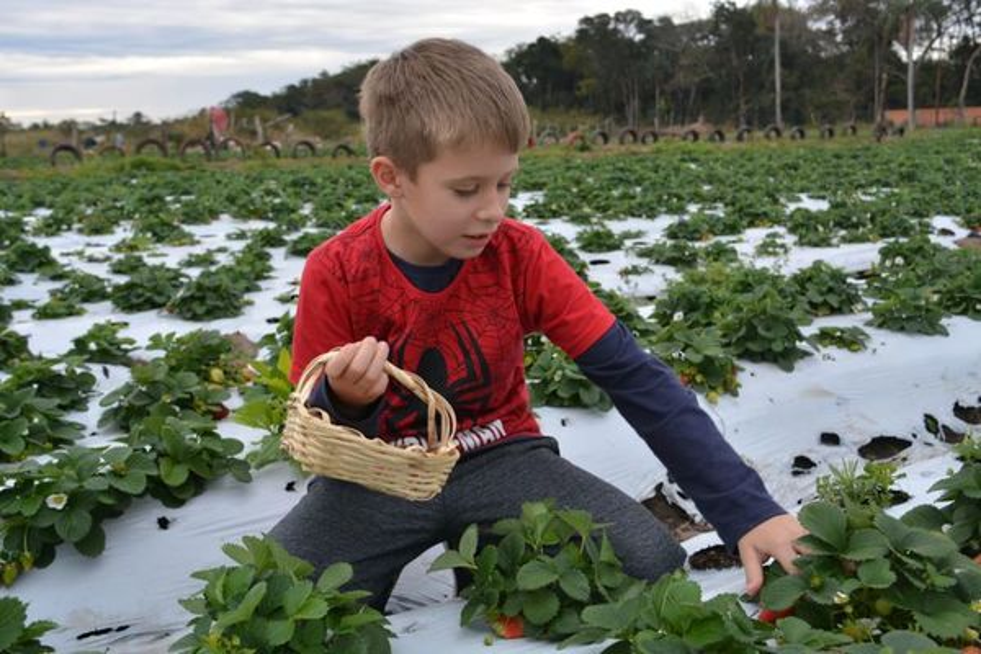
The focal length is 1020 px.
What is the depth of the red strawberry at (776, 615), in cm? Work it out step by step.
Endpoints: (757, 615), (791, 614)
Actual size: about 6.9 cm
Size in pixels = sqrt((791 - 757)^2 + (615 - 614)^2) = 34 px
Depth = focal length * actual size / size in pixels = 1020 * 6.9 / 34 = 207.0 cm
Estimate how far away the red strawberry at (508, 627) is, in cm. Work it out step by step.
Endpoints: (492, 627), (524, 627)
Actual size: about 6.7 cm
Size in pixels = 524 - 492 = 32 px
Depth = focal length * actual size / size in pixels = 1020 * 6.7 / 32 = 213.6 cm
